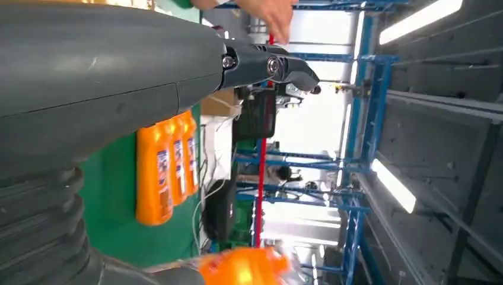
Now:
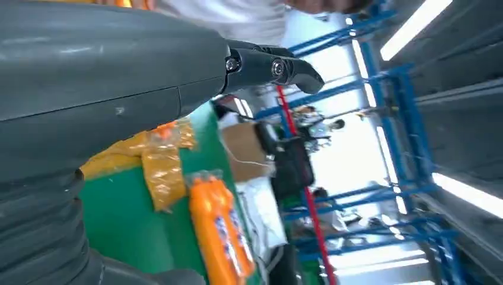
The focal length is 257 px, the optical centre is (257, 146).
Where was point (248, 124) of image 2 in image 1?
hidden
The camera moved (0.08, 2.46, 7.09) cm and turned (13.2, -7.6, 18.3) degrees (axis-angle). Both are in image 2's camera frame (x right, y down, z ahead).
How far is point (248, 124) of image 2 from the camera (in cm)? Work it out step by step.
Match in image 1: hidden, so can't triangulate
Depth ≈ 83.3 cm
